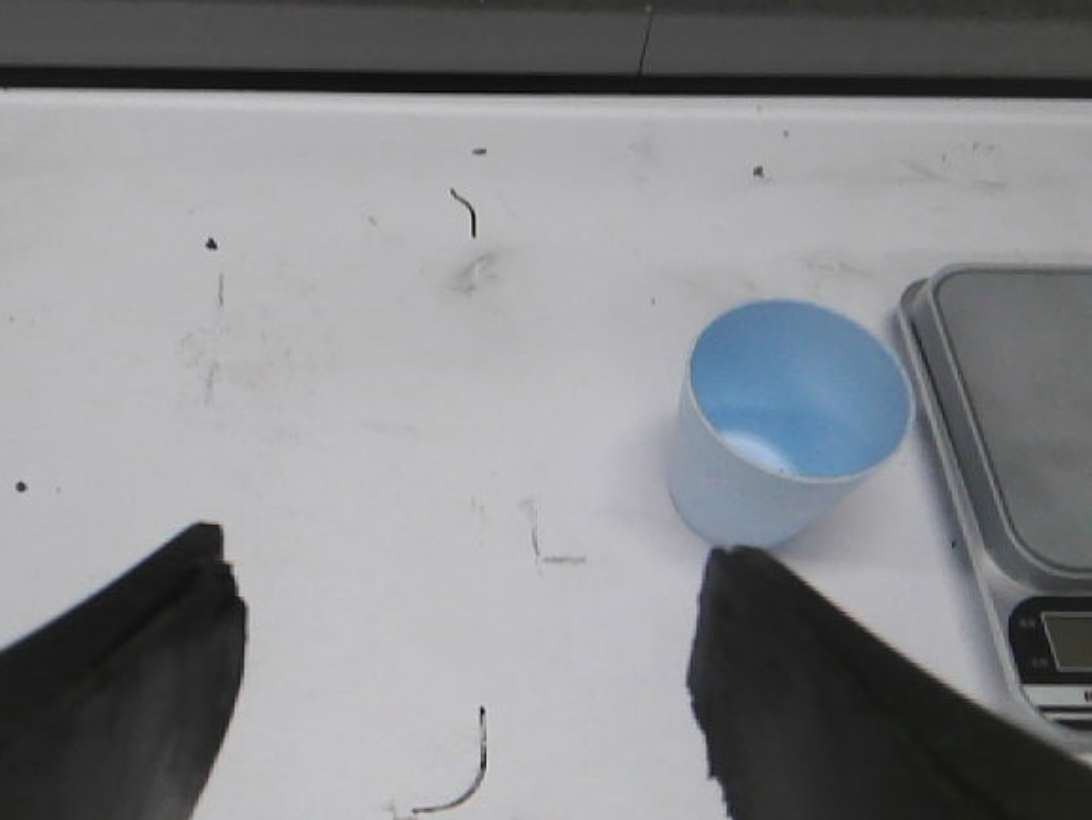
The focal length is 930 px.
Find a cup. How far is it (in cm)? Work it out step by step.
Pixel: (795, 400)
Edges: (674, 500), (866, 331)
Size in the image = √((866 - 674)² + (500 - 331)²) = 256 px
True size ≈ 9.4 cm
Depth = focal length × true size / size in the image = 930 × 9.4 / 256 = 34.1 cm
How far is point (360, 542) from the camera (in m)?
0.364
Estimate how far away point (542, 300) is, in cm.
43.3
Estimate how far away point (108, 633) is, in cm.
8.5
